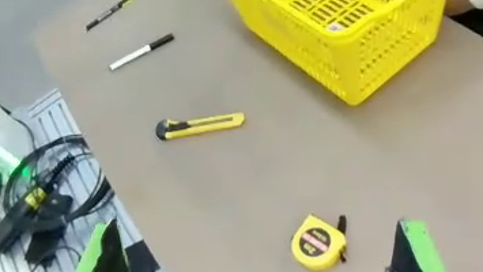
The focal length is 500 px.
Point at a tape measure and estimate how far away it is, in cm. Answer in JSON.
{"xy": [319, 242], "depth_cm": 57.2}
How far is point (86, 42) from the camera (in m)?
0.999
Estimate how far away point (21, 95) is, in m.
2.353
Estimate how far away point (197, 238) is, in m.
0.642
